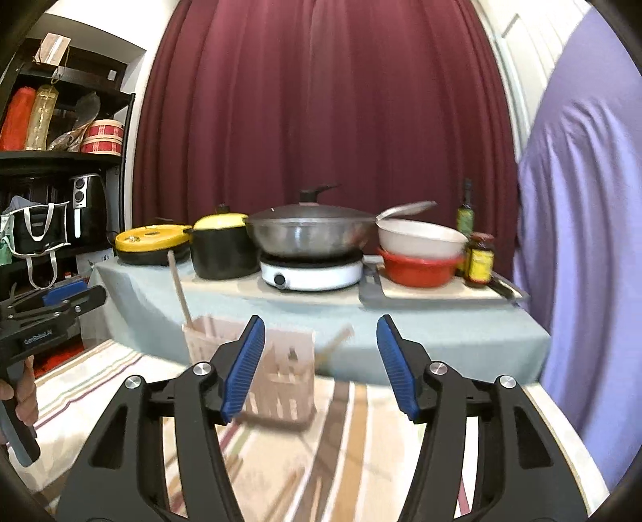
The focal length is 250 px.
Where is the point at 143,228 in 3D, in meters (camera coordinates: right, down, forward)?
(-0.711, -0.123, 0.799)

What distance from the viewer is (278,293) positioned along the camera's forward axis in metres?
0.551

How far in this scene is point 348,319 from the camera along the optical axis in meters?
0.472

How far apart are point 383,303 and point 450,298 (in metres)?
0.148

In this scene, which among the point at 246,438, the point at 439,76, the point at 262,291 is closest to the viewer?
the point at 246,438

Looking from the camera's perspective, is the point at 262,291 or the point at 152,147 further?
the point at 152,147

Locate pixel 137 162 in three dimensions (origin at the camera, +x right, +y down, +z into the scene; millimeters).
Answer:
(-950, -499, 943)

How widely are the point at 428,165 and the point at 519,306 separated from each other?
0.606 m

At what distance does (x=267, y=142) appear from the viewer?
92.5 centimetres

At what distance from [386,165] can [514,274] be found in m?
0.612

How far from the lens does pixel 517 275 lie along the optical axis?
63.3 cm

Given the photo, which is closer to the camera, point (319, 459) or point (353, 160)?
point (319, 459)

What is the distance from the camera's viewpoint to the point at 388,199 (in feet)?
2.914

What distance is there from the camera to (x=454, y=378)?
6.8cm

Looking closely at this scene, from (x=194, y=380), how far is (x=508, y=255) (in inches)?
35.44

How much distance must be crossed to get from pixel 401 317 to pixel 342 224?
0.717 ft

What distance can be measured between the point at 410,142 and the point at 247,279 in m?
0.742

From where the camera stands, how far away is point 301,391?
0.277 m

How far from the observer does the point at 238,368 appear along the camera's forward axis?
0.081 meters

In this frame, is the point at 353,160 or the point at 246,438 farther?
the point at 353,160

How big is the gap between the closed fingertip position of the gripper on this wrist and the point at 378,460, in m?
0.256

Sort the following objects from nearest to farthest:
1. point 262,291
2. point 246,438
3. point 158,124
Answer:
point 246,438
point 262,291
point 158,124

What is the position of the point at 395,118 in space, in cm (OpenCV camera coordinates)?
(28.1, -53.0, 79.7)

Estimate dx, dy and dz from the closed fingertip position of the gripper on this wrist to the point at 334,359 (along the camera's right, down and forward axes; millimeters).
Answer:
(23, 147, 298)

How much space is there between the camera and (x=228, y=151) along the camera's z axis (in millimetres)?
976

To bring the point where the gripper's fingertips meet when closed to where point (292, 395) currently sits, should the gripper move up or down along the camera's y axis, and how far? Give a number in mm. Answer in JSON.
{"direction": "down", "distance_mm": 136}

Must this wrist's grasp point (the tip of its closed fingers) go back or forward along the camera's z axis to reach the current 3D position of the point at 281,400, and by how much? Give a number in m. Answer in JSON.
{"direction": "forward", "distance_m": 0.152}
